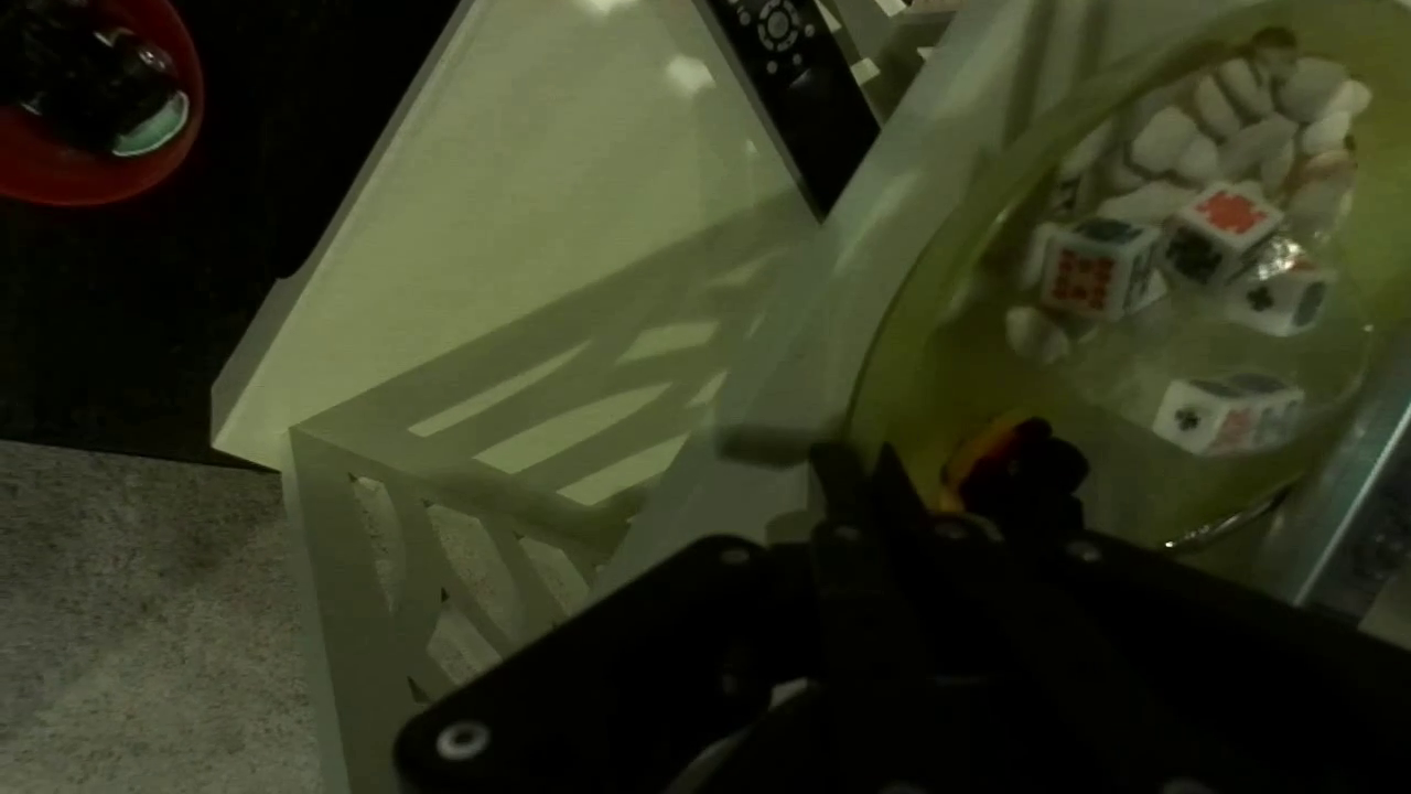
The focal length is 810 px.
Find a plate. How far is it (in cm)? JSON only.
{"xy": [938, 364], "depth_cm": 16.6}
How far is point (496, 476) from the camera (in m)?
0.495
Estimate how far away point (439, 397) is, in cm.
46.1
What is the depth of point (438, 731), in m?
0.086
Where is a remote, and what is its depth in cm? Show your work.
Pixel: (794, 88)
Endpoints: (763, 108), (847, 65)
Size in the image = sqrt((847 - 763)^2 + (108 - 65)^2) = 94 px
Real size: about 5.4 cm
Depth = focal length * real size / size in the image = 810 * 5.4 / 94 = 46.5 cm
